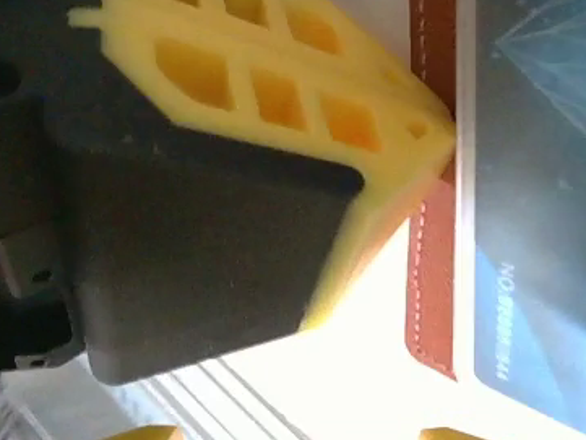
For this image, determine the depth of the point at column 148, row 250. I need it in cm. 7.3cm
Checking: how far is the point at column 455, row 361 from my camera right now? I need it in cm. 12.4cm
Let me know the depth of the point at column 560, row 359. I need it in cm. 10.3cm
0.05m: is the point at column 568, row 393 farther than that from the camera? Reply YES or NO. YES
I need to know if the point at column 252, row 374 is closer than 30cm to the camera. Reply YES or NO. YES
